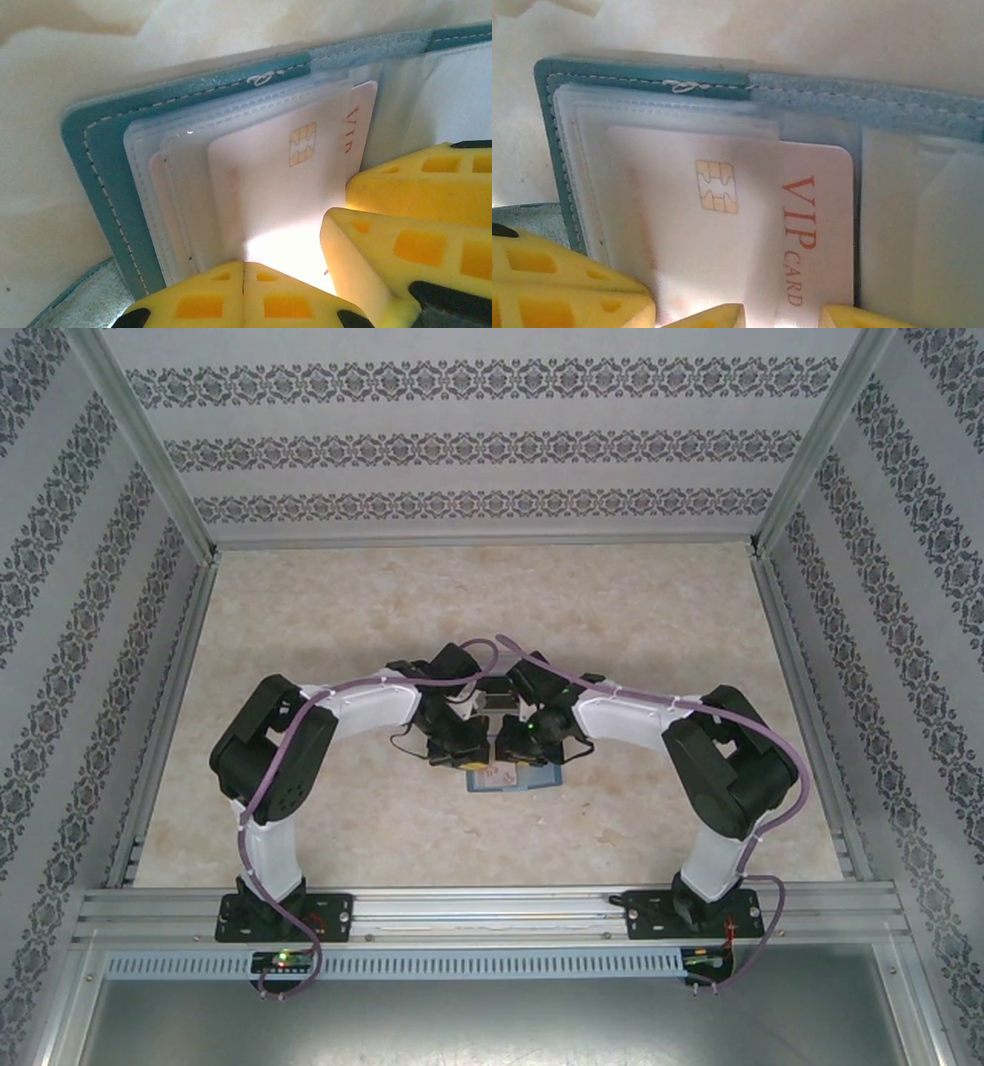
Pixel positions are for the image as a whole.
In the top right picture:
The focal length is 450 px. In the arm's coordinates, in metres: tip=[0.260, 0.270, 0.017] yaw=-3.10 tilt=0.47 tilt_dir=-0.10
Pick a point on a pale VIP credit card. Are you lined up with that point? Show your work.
Pale VIP credit card: at (762, 209)
Spot straight below the gripper: (789, 321)
Offset right in the picture: about -0.006 m
Offset up in the picture: about 0.026 m
Picture right, in the arm's axes = (cos(yaw), sin(yaw)) = (cos(-3.10), sin(-3.10)) = (-0.999, -0.042)
Picture up, in the arm's axes = (-sin(yaw), cos(yaw)) = (0.042, -0.999)
Move = offset right * picture right + offset up * picture up = -0.006 * (-0.999, -0.042) + 0.026 * (0.042, -0.999) = (0.007, -0.026) m
Target = tip + move = (0.260, 0.270) + (0.007, -0.026) = (0.267, 0.244) m
Distance to move = sqrt(0.007^2 + (-0.026)^2) = 0.027 m
Lined up (within 0.02 m)? 0.027 >= 0.02, so no
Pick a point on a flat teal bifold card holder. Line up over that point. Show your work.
Flat teal bifold card holder: at (649, 75)
Spot straight below the gripper: (789, 321)
Offset right in the picture: about -0.034 m
Offset up in the picture: about 0.049 m
Picture right, in the arm's axes = (cos(yaw), sin(yaw)) = (cos(-3.10), sin(-3.10)) = (-0.999, -0.042)
Picture up, in the arm's axes = (-sin(yaw), cos(yaw)) = (0.042, -0.999)
Move = offset right * picture right + offset up * picture up = -0.034 * (-0.999, -0.042) + 0.049 * (0.042, -0.999) = (0.036, -0.048) m
Target = tip + move = (0.260, 0.270) + (0.036, -0.048) = (0.296, 0.222) m
Distance to move = sqrt(0.036^2 + (-0.048)^2) = 0.060 m
Lined up to begin with (within 0.02 m)? 0.060 >= 0.02, so no
